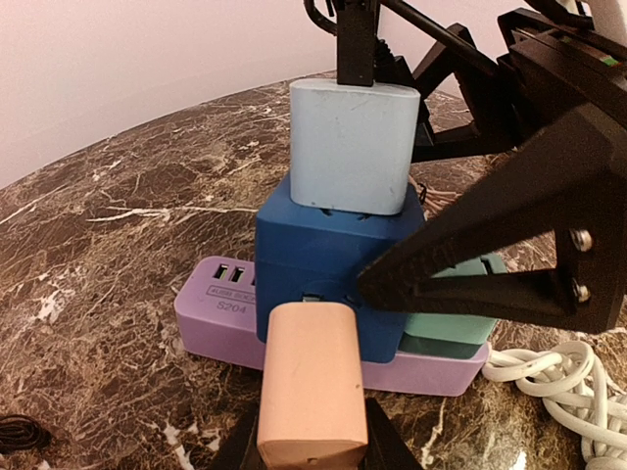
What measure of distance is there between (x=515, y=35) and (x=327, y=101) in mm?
90

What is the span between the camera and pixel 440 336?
0.132 meters

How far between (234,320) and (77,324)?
11.8 centimetres

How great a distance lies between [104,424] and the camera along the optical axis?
13.4cm

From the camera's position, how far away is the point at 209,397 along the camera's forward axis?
0.155m

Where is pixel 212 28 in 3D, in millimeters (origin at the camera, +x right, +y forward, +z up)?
(-146, 443, 324)

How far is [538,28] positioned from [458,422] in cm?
18.5

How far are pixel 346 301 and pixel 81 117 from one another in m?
0.439

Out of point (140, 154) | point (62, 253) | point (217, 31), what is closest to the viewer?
point (62, 253)

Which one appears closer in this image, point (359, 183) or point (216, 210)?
point (359, 183)

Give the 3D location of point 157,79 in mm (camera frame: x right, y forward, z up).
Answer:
(-217, 424, 230)

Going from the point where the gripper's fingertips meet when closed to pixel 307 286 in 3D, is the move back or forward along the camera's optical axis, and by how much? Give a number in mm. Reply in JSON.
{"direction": "forward", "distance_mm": 24}

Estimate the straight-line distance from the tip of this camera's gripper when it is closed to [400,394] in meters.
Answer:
0.088

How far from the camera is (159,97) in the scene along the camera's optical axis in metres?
0.441

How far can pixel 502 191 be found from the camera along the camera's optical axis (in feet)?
0.202

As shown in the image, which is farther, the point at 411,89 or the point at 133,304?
the point at 133,304

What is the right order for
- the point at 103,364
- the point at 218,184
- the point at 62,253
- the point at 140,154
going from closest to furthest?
the point at 103,364, the point at 62,253, the point at 218,184, the point at 140,154

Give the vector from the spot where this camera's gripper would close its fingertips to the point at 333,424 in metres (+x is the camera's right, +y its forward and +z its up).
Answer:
(0.004, -0.025, 0.012)

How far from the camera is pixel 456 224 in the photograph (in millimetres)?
71

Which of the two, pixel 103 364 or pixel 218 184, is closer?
pixel 103 364

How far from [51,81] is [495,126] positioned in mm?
467

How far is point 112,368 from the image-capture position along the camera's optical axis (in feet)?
0.523

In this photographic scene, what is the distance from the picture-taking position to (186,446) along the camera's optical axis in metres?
0.133

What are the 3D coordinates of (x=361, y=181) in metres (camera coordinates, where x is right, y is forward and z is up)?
(0.018, 0.108, 0.018)

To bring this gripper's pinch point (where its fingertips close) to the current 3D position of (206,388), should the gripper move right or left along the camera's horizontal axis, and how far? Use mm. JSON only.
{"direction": "left", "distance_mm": 54}

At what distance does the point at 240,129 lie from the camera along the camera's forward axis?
39.2cm

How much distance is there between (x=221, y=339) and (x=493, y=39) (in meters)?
0.721
